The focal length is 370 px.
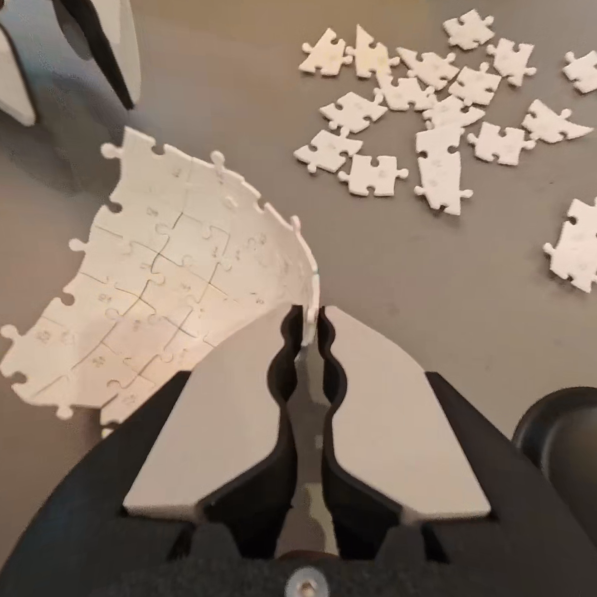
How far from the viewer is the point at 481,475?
0.211ft

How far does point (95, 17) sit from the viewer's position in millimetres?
159

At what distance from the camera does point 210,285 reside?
0.594ft

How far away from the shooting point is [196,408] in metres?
0.081

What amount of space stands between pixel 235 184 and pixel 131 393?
104 mm

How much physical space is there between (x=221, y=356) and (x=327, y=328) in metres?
0.034

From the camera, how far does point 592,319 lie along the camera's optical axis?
0.647 ft

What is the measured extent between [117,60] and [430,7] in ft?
0.773

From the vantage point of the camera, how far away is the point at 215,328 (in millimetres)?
182

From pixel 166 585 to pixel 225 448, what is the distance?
0.027 metres

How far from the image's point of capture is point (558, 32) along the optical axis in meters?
0.280

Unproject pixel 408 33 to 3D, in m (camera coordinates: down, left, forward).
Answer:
(-0.180, -0.077, 0.276)

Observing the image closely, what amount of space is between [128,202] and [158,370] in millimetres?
76

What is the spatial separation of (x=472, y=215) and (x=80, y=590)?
0.778 ft

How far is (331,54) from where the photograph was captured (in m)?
0.264

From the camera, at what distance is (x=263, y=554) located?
152mm

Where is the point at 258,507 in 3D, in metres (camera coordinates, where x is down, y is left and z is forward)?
(0.040, 0.008, 0.065)

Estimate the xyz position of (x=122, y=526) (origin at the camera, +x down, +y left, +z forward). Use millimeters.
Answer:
(38, 29, 57)
